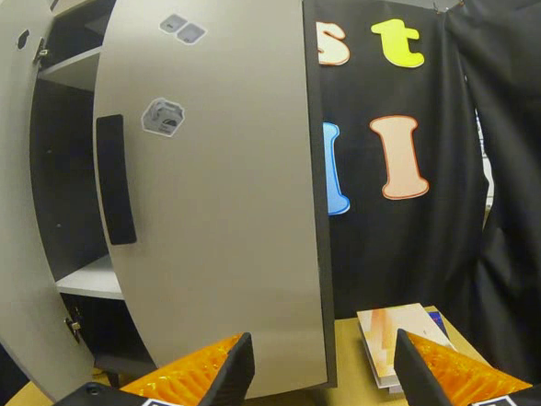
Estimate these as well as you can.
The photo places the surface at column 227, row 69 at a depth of 307 mm.
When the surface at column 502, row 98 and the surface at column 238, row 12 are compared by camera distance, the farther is the surface at column 502, row 98.
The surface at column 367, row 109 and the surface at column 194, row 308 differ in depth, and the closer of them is the surface at column 194, row 308.
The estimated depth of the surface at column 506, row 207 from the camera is 734 mm.
